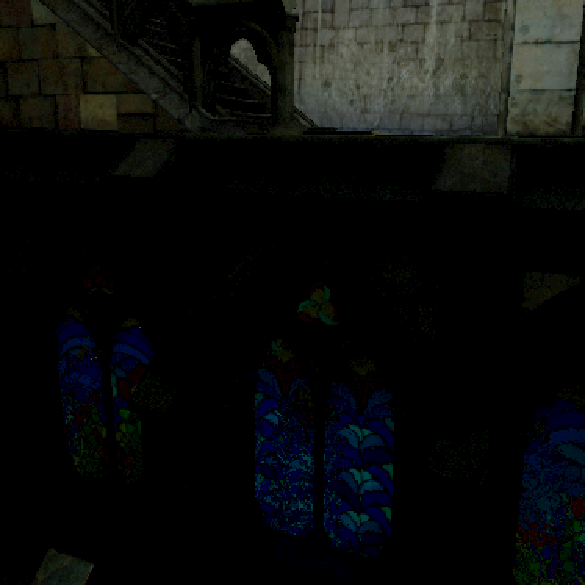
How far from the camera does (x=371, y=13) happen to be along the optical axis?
362 inches

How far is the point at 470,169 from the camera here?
12.4 ft

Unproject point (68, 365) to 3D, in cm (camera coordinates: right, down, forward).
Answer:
(-351, 108, 850)

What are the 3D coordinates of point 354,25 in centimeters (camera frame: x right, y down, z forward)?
(125, -534, 937)

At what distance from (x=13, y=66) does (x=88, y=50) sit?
1124 millimetres

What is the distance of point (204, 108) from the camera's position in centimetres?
509

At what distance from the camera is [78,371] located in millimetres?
8430

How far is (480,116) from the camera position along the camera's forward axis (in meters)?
8.69

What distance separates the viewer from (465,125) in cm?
883

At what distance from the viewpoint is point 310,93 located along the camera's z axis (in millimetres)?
9973

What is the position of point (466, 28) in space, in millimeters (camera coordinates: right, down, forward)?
(3237, -4897, 8525)

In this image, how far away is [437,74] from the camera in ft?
29.1

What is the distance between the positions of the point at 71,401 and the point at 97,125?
4655 mm

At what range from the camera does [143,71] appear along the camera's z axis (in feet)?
17.2
